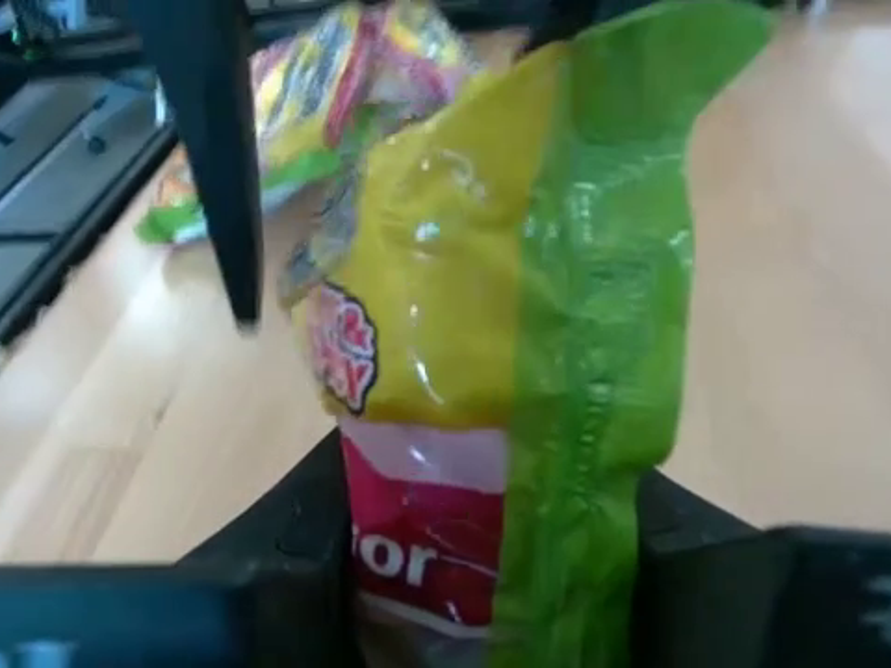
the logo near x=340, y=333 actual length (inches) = 0.5
